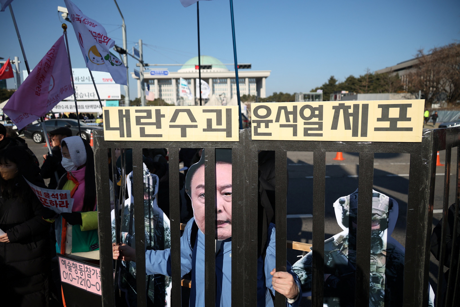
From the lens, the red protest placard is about 2.12 m away.
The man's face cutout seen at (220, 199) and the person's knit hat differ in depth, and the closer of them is the man's face cutout.
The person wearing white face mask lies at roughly 2.37 m from the camera.
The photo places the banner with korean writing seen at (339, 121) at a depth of 1.27 m.
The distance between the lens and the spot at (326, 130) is 1.28 m.
